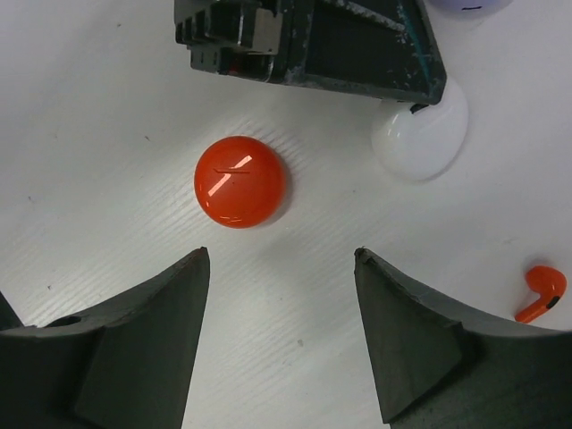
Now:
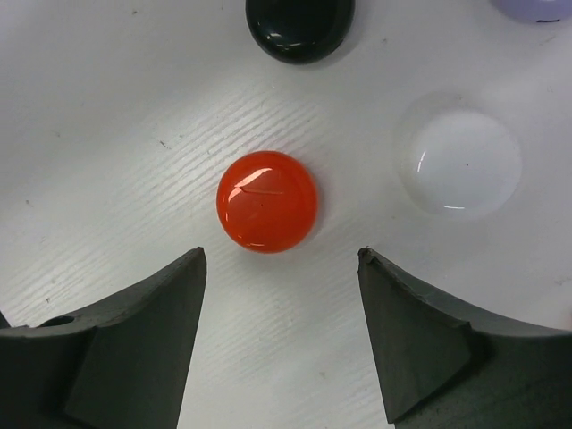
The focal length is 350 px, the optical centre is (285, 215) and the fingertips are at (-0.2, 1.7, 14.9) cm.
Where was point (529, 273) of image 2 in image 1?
[481, 237]
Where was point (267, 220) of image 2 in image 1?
[239, 196]
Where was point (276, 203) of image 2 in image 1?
[245, 180]
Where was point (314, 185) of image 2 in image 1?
[279, 163]
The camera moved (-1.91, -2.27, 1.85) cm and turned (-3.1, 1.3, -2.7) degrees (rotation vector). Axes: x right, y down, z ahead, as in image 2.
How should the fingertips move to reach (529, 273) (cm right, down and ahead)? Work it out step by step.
In image 1: (481, 237)
Lens distortion: small
With the camera's turn undone = (481, 237) rotated by (3.1, -1.3, 2.7) degrees = (469, 227)
Parallax in x = 469 - 529 = -60 px
Pixels from centre = 469 - 285 = 184 px
Depth = (focal length * move right - pixels from centre * move ahead) / parallax = (350 * (-1.91) - 184 * 1.85) / (-60) = (-668.5 - 340.4) / (-60) = -1008.9 / (-60) = 16.8 cm
Right of the camera ≈ 11.9 cm
Down from the camera ≈ 2.8 cm
Offset = (right, down, depth) - fingertips = (11.9, 2.8, 16.8) - (-0.2, 1.7, 14.9) = (12.1, 1.1, 1.9) cm
Would the fingertips close on that exact spot? no
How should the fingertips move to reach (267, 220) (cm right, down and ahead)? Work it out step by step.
In image 1: (239, 196)
Lens distortion: small
With the camera's turn undone = (239, 196) rotated by (3.1, -1.3, 2.7) degrees = (232, 174)
Parallax in y = 174 - 220 = -46 px
Pixels from centre = 174 - 215 = -41 px
Depth = (focal length * move down - pixels from centre * move ahead) / parallax = (350 * (-2.27) - (-41) * 1.85) / (-46) = (-794.5 - (-75.85)) / (-46) = -718.65 / (-46) = 15.6 cm
Right of the camera = (x - centre x) * depth / focal length = (267 - 285) * 15.6 / 350 = -0.8 cm
Down from the camera = (y - centre y) * depth / focal length = (220 - 215) * 15.6 / 350 = 0.2 cm
Offset = (right, down, depth) - fingertips = (-0.8, 0.2, 15.6) - (-0.2, 1.7, 14.9) = (-0.6, -1.5, 0.7) cm
Would the fingertips close on that exact spot? no
